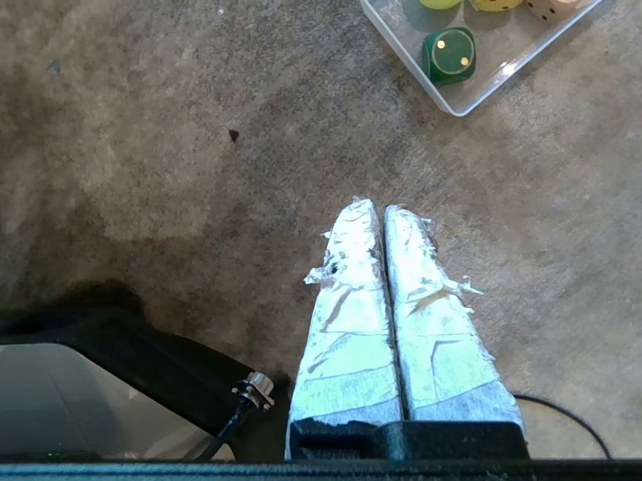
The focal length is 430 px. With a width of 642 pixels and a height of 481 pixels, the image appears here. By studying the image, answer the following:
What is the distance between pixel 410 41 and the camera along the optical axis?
47.6 centimetres

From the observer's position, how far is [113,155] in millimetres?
537

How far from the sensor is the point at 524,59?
439 millimetres

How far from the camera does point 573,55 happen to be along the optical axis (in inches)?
18.60

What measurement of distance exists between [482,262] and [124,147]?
46.1 cm

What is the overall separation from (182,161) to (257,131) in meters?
0.099

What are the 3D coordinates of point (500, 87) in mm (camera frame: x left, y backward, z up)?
(-207, -485, 176)

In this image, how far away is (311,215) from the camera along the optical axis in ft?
1.740

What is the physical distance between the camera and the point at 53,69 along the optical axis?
1.718ft

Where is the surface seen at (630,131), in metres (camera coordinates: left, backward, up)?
(-0.363, -0.484, 0.128)

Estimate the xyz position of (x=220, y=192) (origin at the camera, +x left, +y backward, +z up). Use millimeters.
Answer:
(122, -534, 59)

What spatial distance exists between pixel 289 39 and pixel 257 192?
0.591 feet

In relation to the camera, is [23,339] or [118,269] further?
[118,269]

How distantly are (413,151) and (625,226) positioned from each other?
0.278 metres

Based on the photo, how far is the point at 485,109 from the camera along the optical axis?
0.490 meters

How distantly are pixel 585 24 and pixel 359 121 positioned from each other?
0.902 feet

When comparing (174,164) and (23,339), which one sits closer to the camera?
(23,339)

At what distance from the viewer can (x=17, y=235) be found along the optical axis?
56.6cm

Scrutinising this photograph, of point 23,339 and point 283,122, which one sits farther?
point 283,122

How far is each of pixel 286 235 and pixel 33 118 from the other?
33.7 cm

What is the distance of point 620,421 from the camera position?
55.7 cm
